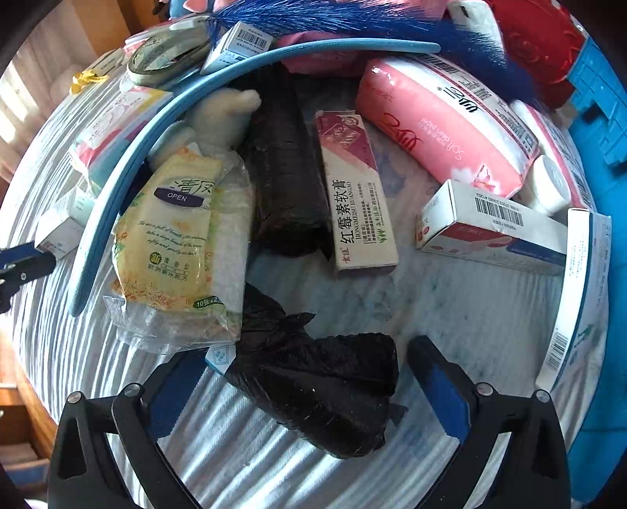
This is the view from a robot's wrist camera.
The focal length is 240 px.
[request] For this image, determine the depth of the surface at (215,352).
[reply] 0.085 metres
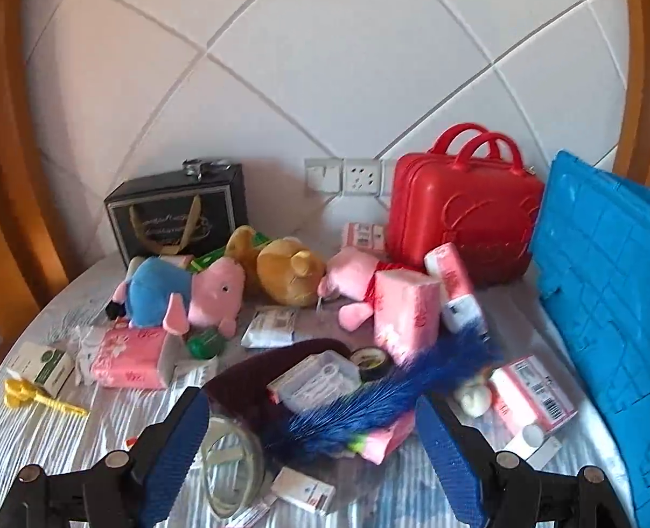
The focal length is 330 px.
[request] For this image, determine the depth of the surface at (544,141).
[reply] 0.645 metres
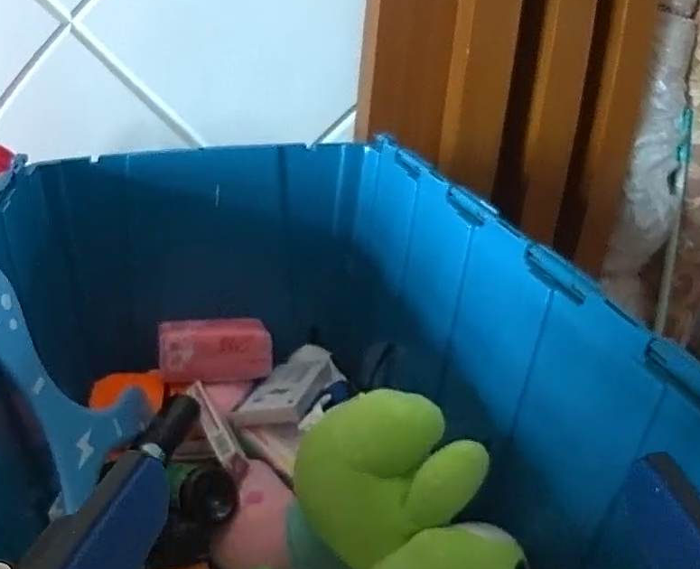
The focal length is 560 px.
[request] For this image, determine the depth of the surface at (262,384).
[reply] 0.566 metres
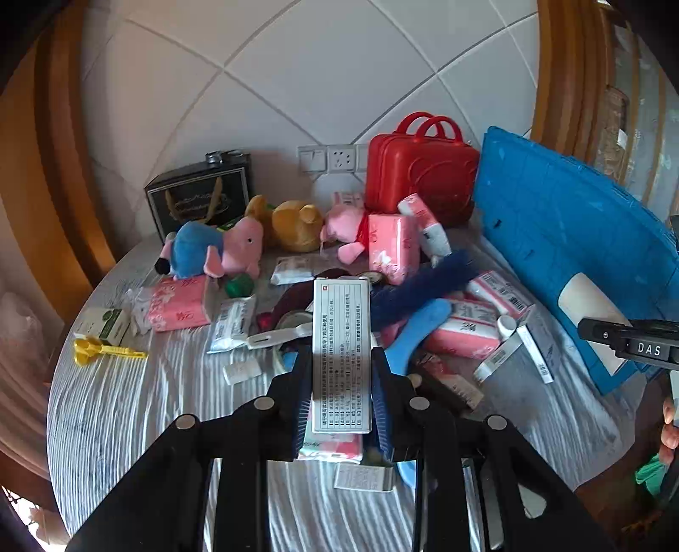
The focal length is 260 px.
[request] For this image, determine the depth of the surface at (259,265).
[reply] 0.460 metres
